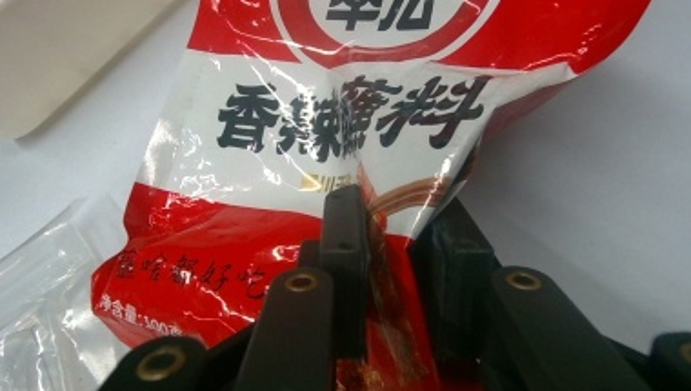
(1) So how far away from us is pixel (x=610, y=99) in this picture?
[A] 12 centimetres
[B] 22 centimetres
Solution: A
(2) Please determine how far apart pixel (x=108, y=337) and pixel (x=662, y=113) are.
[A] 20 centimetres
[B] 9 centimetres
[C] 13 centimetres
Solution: A
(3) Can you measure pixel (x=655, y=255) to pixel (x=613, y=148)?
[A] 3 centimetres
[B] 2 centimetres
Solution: A
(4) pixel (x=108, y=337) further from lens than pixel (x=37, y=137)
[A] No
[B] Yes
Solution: A
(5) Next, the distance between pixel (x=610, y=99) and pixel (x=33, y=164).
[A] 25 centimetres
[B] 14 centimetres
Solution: A
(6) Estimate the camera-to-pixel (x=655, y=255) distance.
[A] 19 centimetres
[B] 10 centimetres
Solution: B
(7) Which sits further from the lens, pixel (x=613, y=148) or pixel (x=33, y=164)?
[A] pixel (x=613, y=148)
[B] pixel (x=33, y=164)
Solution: B
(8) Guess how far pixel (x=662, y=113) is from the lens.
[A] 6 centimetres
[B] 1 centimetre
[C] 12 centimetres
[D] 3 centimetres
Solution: C
